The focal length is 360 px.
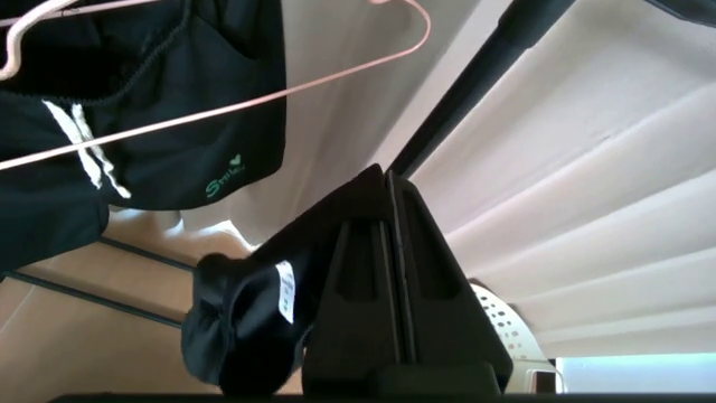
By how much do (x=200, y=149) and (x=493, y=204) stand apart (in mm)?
491

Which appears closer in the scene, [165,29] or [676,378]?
[165,29]

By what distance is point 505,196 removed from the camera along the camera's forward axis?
2.060ft

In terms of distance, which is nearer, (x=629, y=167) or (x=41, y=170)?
(x=41, y=170)

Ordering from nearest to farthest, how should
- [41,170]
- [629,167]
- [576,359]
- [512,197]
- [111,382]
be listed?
[41,170] < [629,167] < [512,197] < [111,382] < [576,359]

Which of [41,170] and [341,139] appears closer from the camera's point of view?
[41,170]

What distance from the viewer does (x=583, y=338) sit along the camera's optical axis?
3.700 ft

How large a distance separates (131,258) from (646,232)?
1313 mm

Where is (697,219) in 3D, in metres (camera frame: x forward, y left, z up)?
(0.574, -0.536, -0.029)

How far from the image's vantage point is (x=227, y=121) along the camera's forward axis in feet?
1.579

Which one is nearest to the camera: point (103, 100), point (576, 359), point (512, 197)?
point (103, 100)

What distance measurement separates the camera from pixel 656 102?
0.414m

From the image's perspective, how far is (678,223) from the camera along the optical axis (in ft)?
1.951

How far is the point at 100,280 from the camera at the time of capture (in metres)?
1.078

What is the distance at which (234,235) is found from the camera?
49.85 inches

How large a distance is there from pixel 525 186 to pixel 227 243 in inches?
39.08

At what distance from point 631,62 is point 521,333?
93.5cm

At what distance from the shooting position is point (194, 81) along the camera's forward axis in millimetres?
338

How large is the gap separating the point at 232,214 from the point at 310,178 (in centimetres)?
41.9

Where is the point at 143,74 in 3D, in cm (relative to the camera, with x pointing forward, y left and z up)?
(29.8, 17.6, 10.5)

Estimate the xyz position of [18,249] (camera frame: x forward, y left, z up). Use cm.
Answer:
(47.5, 44.7, -6.2)

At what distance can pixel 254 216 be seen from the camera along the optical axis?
1.093 metres

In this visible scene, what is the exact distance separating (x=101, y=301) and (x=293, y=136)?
0.823 m
